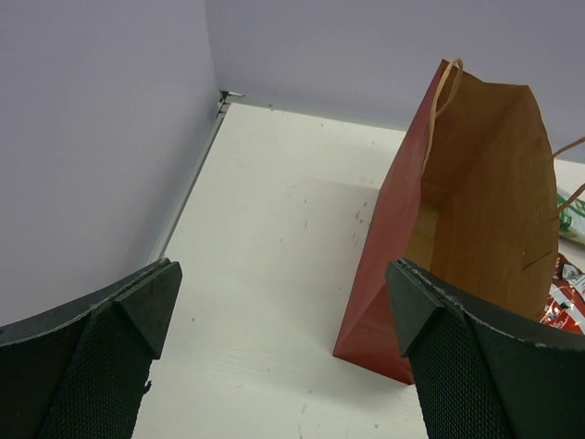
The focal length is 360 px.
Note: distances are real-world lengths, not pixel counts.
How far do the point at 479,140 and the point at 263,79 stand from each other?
46.7 cm

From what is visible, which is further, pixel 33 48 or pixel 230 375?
pixel 230 375

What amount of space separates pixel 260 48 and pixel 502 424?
756 millimetres

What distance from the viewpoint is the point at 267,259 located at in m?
0.583

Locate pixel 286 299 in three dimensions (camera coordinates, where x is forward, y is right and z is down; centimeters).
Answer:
(54.8, -0.9, 12.2)

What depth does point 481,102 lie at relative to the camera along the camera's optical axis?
0.444 m

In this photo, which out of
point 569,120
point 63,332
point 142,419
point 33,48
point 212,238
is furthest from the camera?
point 569,120

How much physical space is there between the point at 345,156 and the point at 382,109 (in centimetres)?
15.6

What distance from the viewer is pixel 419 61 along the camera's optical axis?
668 millimetres

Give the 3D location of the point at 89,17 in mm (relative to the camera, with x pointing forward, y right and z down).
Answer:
(392, -220, -219)

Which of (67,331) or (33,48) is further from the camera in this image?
(33,48)

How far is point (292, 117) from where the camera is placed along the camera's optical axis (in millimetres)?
769

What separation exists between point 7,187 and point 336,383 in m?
0.436

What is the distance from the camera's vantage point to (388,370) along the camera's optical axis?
46.8cm

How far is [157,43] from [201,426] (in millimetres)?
536

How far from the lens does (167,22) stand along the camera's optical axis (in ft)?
1.806

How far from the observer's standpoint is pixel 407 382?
1.569 ft

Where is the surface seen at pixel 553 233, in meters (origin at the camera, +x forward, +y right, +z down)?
(0.323, 0.240, 0.013)

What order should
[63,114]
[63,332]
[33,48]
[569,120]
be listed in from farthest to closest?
[569,120], [63,114], [33,48], [63,332]

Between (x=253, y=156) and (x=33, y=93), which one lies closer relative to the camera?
(x=33, y=93)

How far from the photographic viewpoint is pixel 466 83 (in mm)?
432

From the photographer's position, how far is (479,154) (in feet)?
1.669

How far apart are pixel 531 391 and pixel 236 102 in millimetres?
817
